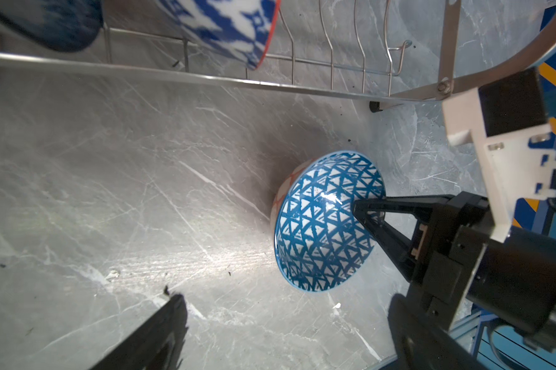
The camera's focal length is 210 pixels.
- end effector to the bowl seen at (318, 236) axial: 0.112 metres.
- the bowl left-right relation to gripper: Right.
